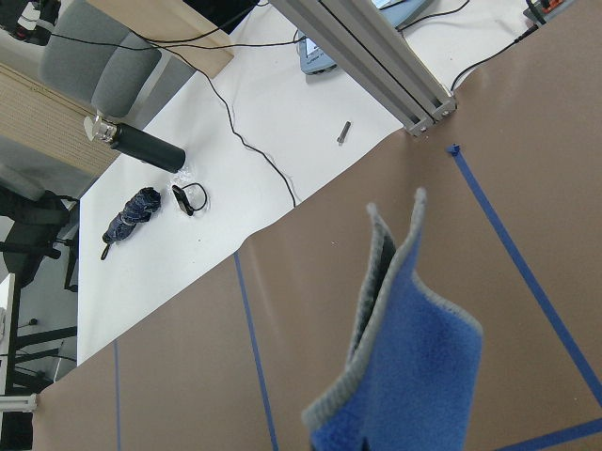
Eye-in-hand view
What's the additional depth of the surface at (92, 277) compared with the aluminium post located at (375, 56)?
That's about 86.6cm.

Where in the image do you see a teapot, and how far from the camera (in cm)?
I can't tell, because I don't see any teapot.

